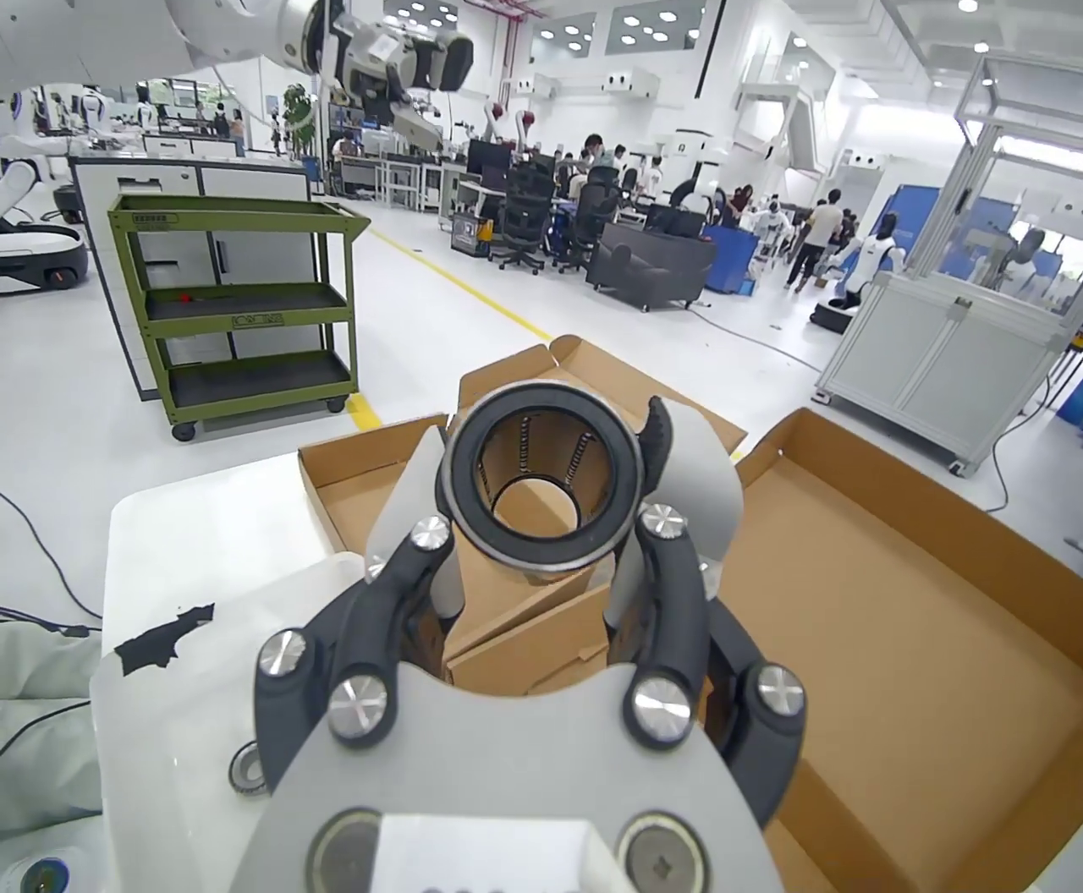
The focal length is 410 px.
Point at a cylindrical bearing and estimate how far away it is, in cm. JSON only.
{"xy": [551, 432], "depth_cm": 11.6}
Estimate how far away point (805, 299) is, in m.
4.43
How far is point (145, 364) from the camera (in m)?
1.38
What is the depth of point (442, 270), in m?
3.31
